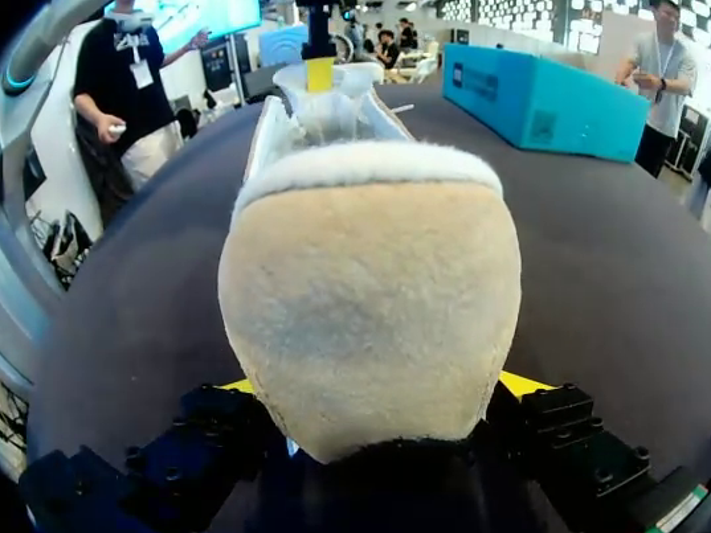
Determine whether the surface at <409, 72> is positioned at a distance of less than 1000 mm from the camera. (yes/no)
No.

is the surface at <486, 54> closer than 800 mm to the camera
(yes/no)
Yes.

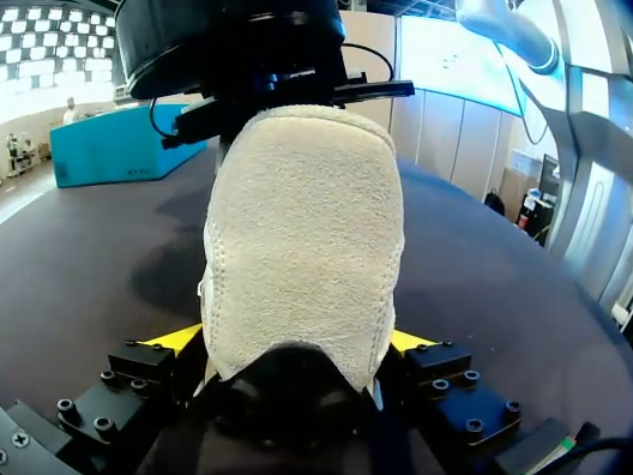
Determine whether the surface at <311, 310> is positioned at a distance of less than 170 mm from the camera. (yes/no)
Yes.

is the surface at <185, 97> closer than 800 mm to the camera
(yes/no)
No.

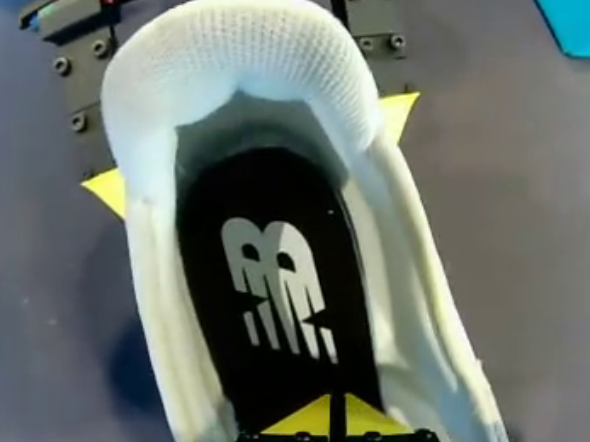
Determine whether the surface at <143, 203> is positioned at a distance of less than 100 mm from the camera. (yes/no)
Yes.

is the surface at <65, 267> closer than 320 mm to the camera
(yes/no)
Yes.

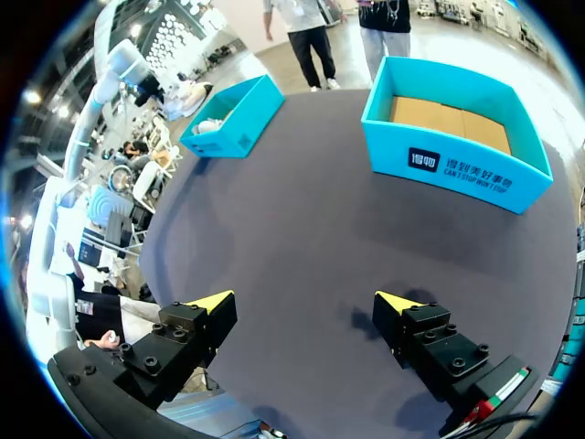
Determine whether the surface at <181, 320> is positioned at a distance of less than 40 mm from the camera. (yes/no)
No.

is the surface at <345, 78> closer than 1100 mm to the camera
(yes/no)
No.

